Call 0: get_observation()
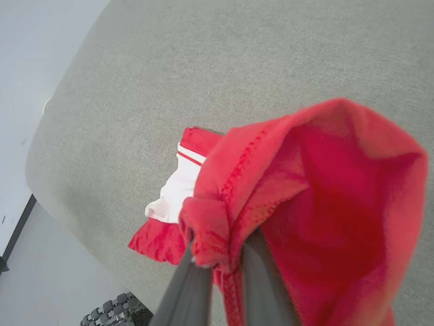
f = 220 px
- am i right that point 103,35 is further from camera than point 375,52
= Yes
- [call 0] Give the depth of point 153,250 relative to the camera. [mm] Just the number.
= 248
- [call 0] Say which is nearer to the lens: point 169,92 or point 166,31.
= point 169,92
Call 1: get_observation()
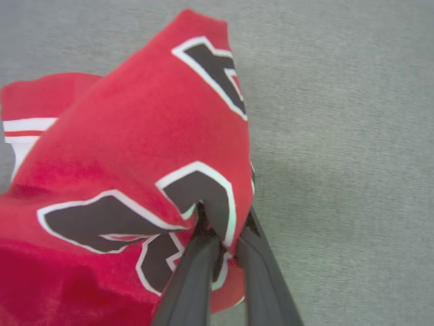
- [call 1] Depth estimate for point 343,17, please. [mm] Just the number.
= 199
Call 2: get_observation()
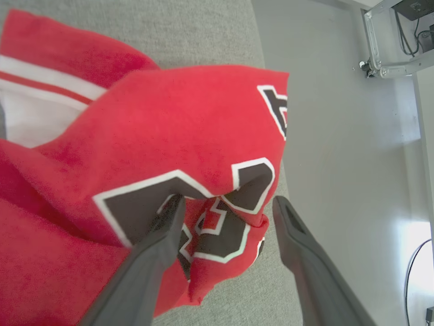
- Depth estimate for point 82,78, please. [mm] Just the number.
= 131
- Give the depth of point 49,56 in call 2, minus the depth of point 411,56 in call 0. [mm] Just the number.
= -96
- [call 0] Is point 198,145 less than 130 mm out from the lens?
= No
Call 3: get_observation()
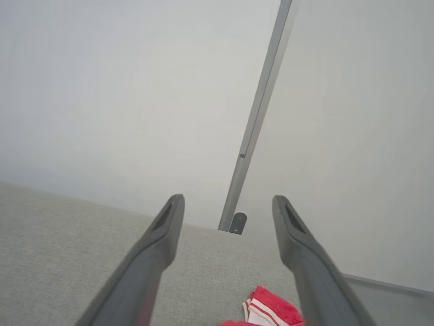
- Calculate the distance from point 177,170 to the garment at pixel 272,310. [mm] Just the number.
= 399
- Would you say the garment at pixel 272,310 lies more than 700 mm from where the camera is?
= No
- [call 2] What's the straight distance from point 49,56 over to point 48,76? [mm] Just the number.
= 11
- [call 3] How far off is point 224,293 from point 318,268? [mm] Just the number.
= 301
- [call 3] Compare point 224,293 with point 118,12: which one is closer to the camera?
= point 224,293
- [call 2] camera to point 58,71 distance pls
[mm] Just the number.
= 125
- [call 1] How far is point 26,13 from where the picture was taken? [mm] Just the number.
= 191
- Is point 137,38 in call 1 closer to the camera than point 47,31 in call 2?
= No
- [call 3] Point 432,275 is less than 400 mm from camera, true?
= No
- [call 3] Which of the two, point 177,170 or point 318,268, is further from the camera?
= point 177,170
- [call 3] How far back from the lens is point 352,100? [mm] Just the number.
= 540
